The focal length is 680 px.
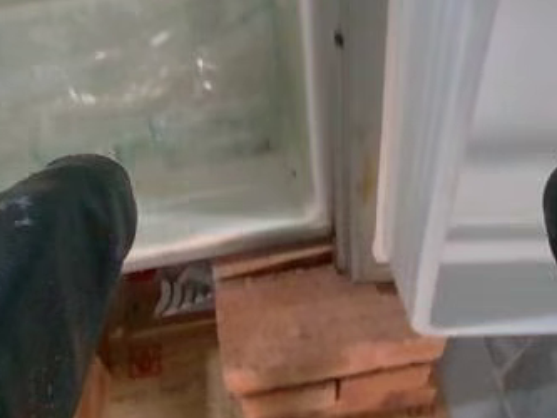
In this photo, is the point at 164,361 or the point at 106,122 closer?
the point at 106,122

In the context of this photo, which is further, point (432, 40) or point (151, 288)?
point (151, 288)

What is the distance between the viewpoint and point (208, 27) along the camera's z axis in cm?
52.1

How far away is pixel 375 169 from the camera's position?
0.460 m

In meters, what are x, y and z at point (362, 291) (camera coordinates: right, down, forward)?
(0.078, 0.078, 0.637)

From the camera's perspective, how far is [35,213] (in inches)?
2.90

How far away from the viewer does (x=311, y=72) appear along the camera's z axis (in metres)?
0.458

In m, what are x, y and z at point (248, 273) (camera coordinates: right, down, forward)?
(-0.029, 0.062, 0.657)

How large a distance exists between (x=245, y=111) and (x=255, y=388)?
25.9 centimetres

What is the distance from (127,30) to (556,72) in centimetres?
31.3

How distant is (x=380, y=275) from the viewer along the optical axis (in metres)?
0.596

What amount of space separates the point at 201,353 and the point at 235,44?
42.5 centimetres

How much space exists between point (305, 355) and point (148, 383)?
279mm

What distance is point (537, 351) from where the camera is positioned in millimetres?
801

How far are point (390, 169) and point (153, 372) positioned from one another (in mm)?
491

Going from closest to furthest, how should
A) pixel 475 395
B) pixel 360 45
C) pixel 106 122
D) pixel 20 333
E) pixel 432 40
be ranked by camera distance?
pixel 20 333 < pixel 432 40 < pixel 360 45 < pixel 106 122 < pixel 475 395

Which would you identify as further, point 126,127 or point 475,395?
point 475,395

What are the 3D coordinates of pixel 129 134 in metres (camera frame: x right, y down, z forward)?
(-0.138, -0.069, 0.626)

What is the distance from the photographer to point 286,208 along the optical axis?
63.4cm

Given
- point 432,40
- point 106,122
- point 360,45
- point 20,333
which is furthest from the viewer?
point 106,122

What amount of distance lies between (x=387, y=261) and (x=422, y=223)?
0.574ft

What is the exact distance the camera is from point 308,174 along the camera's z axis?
59.8 cm

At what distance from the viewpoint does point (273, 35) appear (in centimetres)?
53.7
